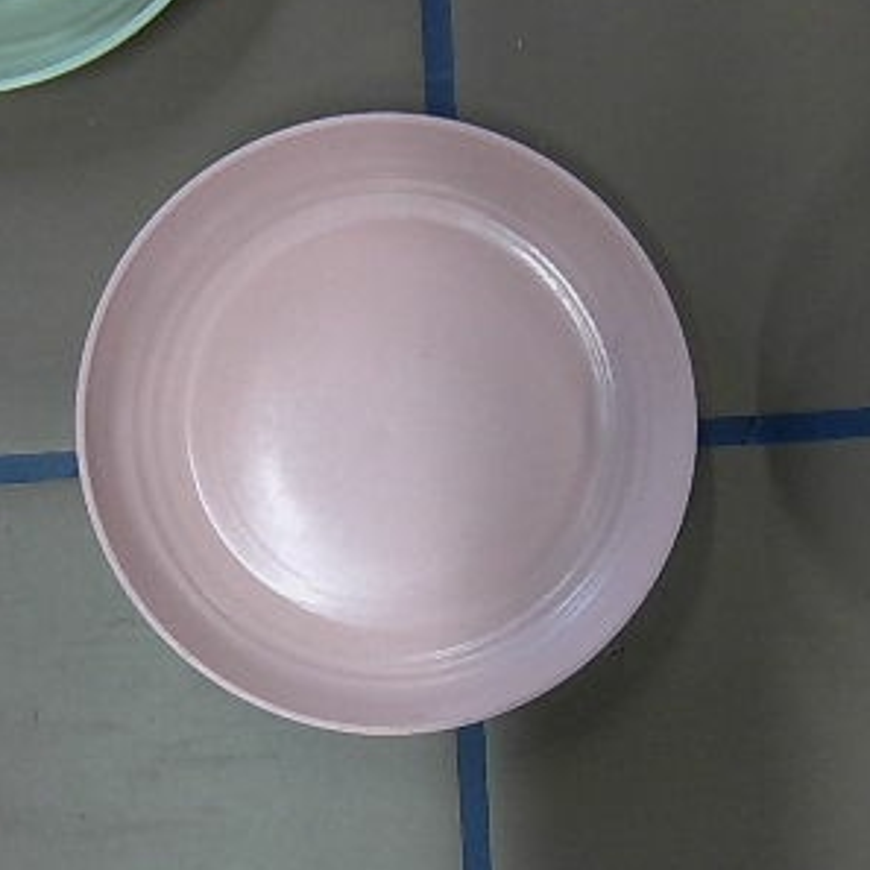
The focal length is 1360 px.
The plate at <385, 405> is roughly 8.0in across.
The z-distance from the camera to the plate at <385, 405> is 18.3in.
